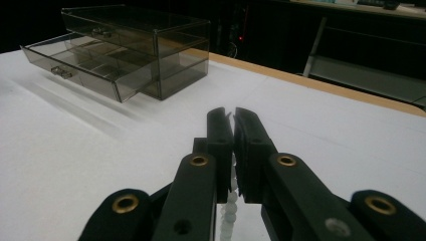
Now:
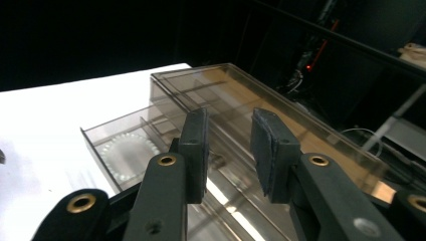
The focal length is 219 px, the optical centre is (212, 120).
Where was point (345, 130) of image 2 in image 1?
hidden
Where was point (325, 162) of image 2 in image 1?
on the gripper
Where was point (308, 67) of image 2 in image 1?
[241, 38]
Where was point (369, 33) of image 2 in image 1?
out of view
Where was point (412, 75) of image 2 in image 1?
[295, 10]
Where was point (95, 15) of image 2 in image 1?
[24, 27]
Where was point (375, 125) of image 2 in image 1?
[301, 67]
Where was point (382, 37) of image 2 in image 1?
out of view
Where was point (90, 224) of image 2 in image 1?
on the gripper
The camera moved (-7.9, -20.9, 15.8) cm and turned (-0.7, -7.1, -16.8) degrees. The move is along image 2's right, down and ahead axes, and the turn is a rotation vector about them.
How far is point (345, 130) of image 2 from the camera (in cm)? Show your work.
Match in image 1: hidden, so can't triangulate
Depth by eye ≈ 156.1 cm
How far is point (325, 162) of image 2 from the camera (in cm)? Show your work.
Match in image 1: it moves with the camera, so can't triangulate
Depth by eye ≈ 6.9 cm
